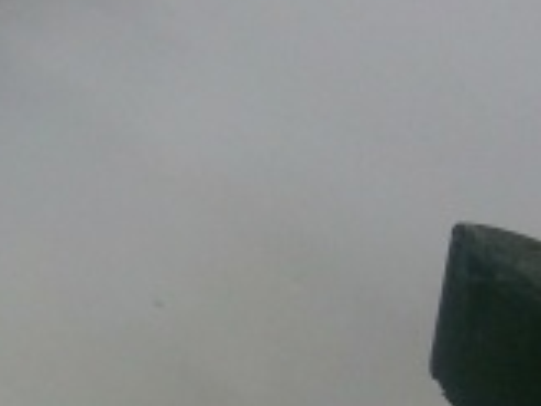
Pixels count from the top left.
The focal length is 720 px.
* **point [120, 94] camera depth:** 29.0 cm.
* **depth of point [258, 344]:** 22.2 cm.
* **distance point [275, 282] to point [387, 169]:** 6.7 cm.
* **distance from camera to point [143, 166]:** 26.5 cm.
